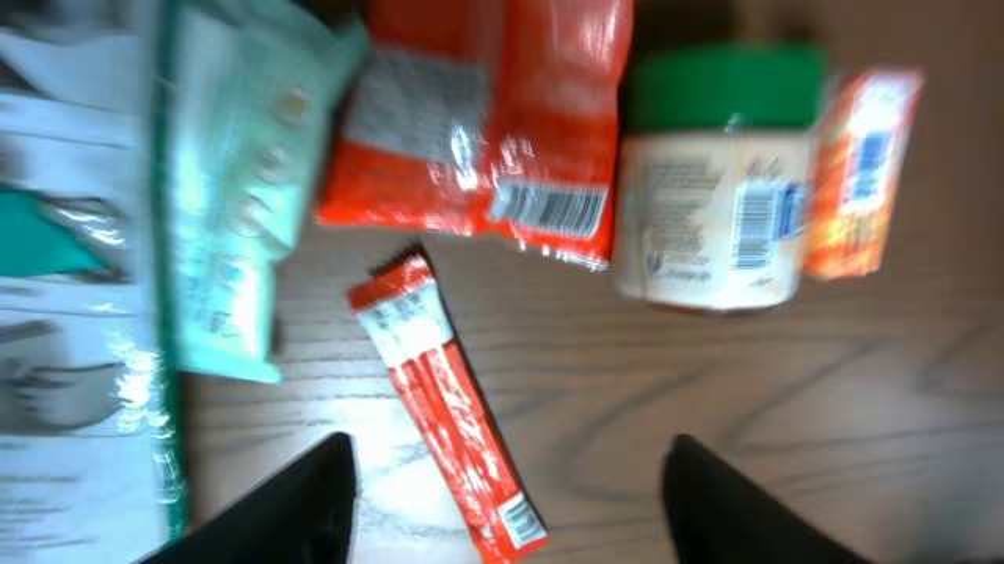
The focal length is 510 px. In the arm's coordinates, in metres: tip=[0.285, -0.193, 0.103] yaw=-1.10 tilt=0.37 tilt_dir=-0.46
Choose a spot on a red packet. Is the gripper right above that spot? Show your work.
Red packet: pixel (399, 307)
Spot straight below the gripper: (419, 307)
Gap right in the picture ~ -0.008 m
Gap up in the picture ~ 0.001 m
Picture right, in the arm's axes = (cos(yaw), sin(yaw)) = (cos(-1.10), sin(-1.10)) = (0.454, -0.891)
Picture up, in the arm's axes = (-sin(yaw), cos(yaw)) = (0.891, 0.454)
Move = gap right * picture right + gap up * picture up = -0.008 * (0.454, -0.891) + 0.001 * (0.891, 0.454) = (-0.003, 0.008) m
New position = tip + move = (0.285, -0.193) + (-0.003, 0.008) = (0.282, -0.185) m
Length of the move = sqrt((-0.003)**2 + 0.008**2) = 0.009 m
Lined up (within 0.02 m)? 0.009 < 0.02, so yes
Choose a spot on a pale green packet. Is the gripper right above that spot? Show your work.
Pale green packet: pixel (267, 65)
Spot straight below the gripper: (419, 307)
Gap right in the picture ~ -0.044 m
Gap up in the picture ~ 0.082 m
Picture right, in the arm's axes = (cos(yaw), sin(yaw)) = (cos(-1.10), sin(-1.10)) = (0.454, -0.891)
Picture up, in the arm's axes = (-sin(yaw), cos(yaw)) = (0.891, 0.454)
Move = gap right * picture right + gap up * picture up = -0.044 * (0.454, -0.891) + 0.082 * (0.891, 0.454) = (0.053, 0.076) m
New position = tip + move = (0.285, -0.193) + (0.053, 0.076) = (0.338, -0.117) m
Length of the move = sqrt(0.053**2 + 0.076**2) = 0.093 m
Lined up (within 0.02 m)? 0.093 >= 0.02, so no
